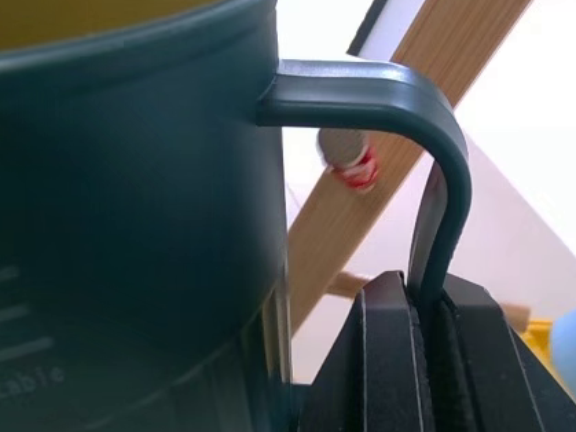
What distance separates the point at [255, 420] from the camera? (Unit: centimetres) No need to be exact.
9 cm
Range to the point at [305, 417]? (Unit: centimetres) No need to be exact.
6 cm
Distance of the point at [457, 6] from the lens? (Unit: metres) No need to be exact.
0.13 m
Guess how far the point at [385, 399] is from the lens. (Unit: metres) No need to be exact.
0.06 m
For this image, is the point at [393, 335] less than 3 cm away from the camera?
no
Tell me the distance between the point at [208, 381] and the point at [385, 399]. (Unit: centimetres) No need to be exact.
3 cm
